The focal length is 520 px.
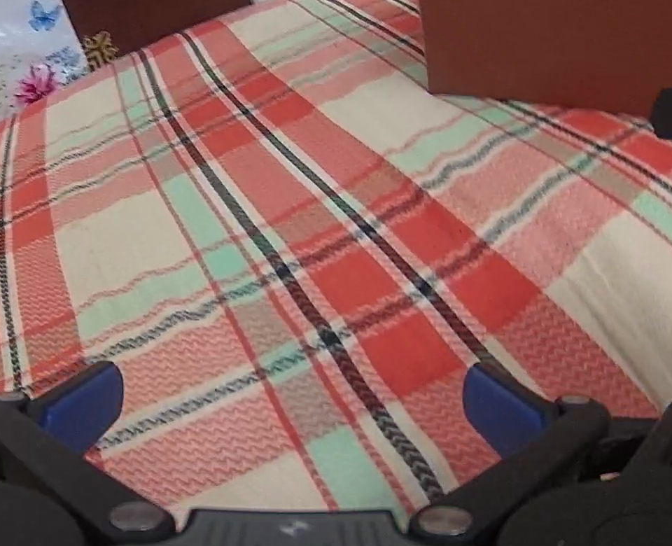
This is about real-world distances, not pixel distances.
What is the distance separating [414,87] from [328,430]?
25.4cm

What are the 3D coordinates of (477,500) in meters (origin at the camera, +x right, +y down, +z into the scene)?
(0.021, 0.032, 0.068)

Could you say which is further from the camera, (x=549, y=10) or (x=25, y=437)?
(x=549, y=10)

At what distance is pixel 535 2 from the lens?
261 millimetres

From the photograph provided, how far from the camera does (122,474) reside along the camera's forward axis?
184mm

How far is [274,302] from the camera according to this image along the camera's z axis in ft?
0.773

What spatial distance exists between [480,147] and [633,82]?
0.377 ft

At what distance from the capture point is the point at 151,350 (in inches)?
8.91

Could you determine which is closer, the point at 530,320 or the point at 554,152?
the point at 530,320

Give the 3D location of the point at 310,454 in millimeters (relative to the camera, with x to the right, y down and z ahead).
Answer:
(-8, 67, 183)

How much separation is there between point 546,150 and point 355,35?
21.3 centimetres

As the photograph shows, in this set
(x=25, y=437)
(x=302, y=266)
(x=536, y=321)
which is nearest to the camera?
(x=25, y=437)

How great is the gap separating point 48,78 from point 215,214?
0.336m

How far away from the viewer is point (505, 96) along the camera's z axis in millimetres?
322

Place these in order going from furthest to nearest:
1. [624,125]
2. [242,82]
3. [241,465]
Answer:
[242,82] → [624,125] → [241,465]

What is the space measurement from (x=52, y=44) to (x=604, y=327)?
0.534 metres

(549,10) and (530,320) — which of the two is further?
(549,10)

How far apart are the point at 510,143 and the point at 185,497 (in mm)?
246

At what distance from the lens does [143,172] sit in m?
0.328

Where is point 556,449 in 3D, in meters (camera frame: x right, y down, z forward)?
(0.037, 0.030, 0.078)

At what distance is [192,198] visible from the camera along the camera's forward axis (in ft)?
0.980

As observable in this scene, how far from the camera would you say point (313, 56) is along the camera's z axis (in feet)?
1.300

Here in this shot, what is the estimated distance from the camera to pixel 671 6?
225 mm
